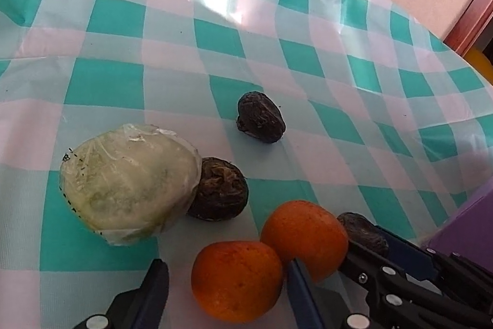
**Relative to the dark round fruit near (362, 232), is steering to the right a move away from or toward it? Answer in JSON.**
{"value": "toward"}

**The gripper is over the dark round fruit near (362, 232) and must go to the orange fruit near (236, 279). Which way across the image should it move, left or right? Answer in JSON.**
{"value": "left"}

